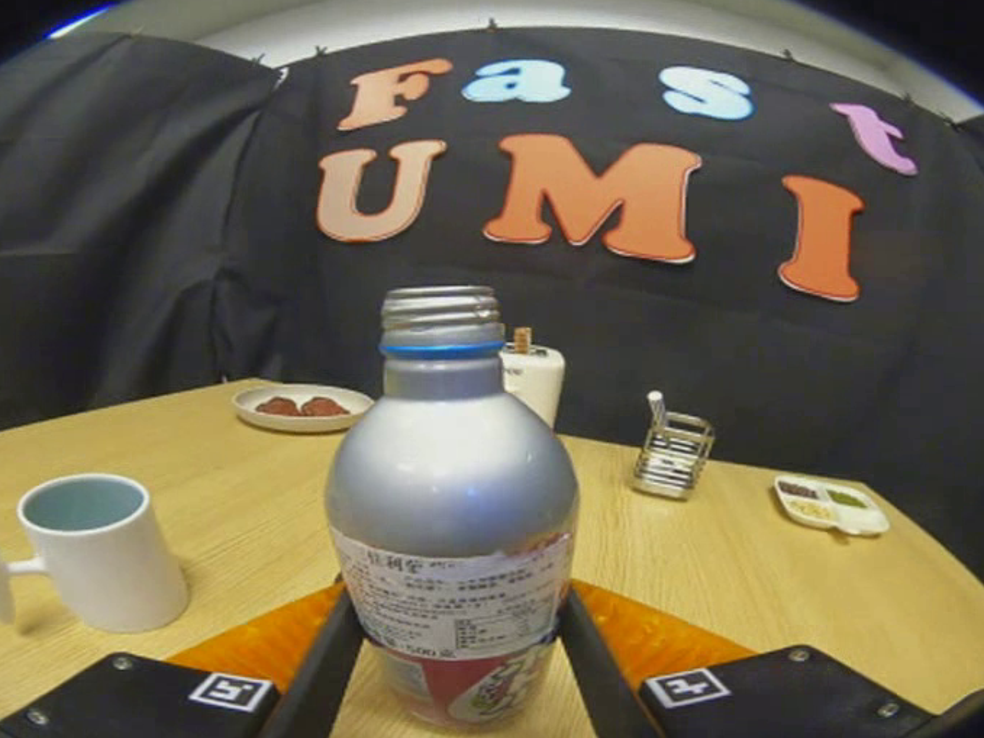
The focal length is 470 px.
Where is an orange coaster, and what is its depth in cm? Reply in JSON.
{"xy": [252, 640], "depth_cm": 10.5}
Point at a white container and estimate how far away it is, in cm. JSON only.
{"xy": [538, 379], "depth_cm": 49.5}
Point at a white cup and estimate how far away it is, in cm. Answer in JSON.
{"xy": [100, 553], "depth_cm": 15.8}
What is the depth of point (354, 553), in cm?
10.8
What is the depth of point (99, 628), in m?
0.173
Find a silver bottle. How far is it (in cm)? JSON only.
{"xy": [451, 492], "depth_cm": 9.6}
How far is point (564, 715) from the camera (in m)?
0.171
